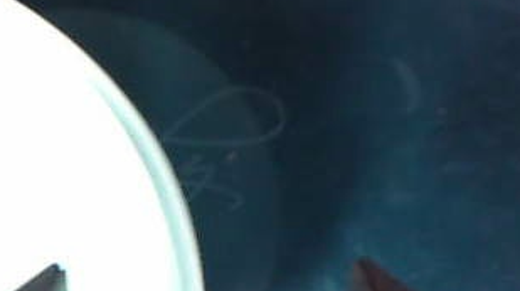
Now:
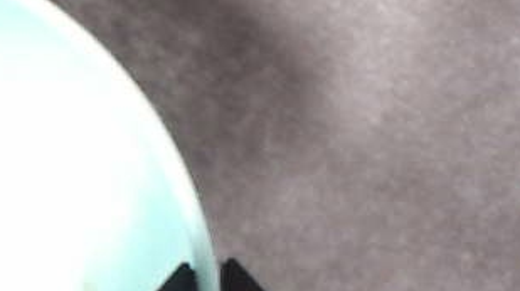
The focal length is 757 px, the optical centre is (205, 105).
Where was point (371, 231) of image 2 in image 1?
out of view
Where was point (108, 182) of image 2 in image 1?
out of view
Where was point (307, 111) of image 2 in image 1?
out of view
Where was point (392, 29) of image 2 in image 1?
out of view
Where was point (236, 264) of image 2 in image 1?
on the gripper
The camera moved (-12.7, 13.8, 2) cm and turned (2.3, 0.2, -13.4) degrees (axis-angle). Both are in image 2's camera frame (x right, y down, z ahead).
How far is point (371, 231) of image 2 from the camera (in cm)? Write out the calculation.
Same point in image 1: out of view, so can't triangulate
Depth by eye ≈ 15.4 cm
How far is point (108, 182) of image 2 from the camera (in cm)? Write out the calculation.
Same point in image 1: out of view, so can't triangulate
Depth by eye ≈ 15.0 cm
